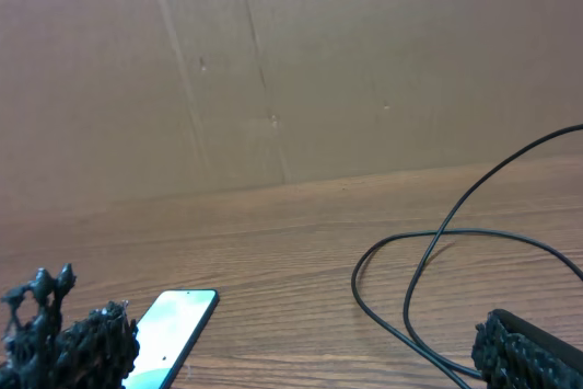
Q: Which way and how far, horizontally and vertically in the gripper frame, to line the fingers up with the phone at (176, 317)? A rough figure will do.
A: Left by 6 inches, down by 8 inches.
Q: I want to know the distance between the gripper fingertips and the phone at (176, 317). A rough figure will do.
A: 13 inches.
